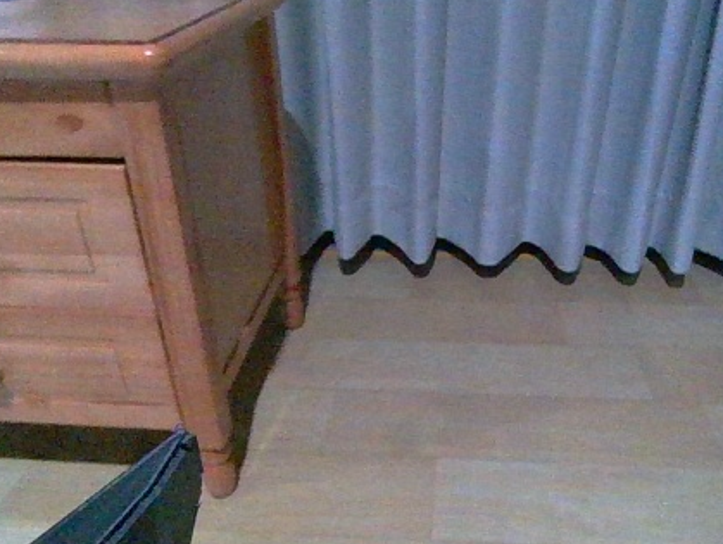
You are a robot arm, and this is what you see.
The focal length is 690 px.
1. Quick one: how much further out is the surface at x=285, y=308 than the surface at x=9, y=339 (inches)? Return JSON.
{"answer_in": 15.9}
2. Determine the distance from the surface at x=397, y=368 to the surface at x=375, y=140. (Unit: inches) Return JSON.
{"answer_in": 13.8}
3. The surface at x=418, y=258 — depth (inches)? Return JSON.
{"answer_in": 45.7}
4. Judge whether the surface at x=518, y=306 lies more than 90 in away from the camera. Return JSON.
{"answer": false}
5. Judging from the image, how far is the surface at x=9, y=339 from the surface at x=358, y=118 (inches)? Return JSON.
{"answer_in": 22.4}
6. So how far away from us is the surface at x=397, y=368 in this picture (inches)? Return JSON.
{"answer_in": 39.2}
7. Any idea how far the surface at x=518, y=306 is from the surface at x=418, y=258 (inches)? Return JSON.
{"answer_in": 7.3}
